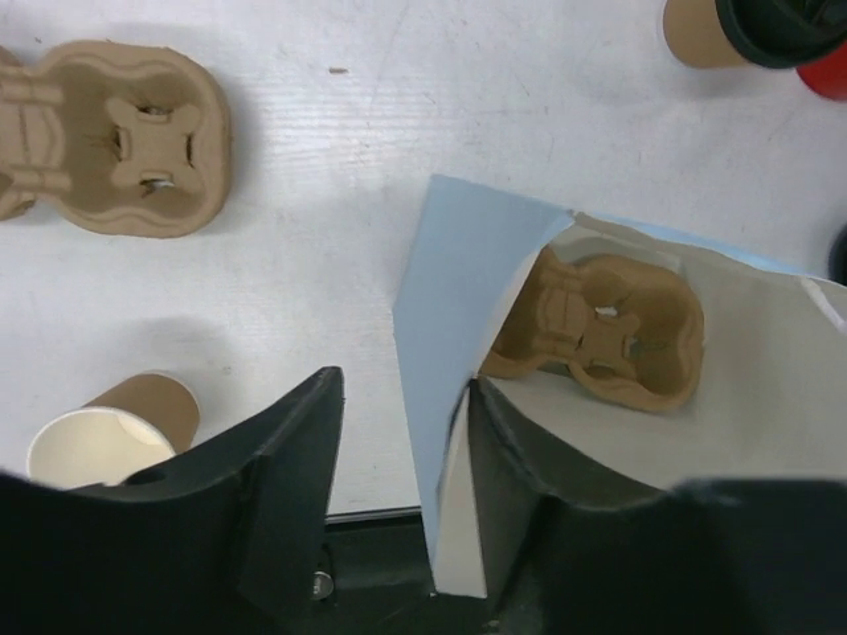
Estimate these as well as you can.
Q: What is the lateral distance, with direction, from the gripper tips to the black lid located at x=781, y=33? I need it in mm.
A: I need to move sideways to line up with the black lid located at x=781, y=33, and the move is 190 mm right.
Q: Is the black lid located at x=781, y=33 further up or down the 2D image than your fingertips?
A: The black lid located at x=781, y=33 is further up in the 2D image.
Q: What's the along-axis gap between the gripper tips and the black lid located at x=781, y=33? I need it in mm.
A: The axial distance from the jaws to the black lid located at x=781, y=33 is 209 mm.
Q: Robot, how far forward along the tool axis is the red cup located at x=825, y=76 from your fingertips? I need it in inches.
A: The approach depth from the fingertips to the red cup located at x=825, y=76 is about 11.3 in.
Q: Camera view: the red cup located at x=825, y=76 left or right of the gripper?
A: Aligning the TCP with the red cup located at x=825, y=76 requires a shift to the right.
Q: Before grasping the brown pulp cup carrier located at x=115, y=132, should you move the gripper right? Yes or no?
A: no
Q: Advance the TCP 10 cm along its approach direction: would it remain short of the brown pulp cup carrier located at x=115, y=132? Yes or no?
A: yes
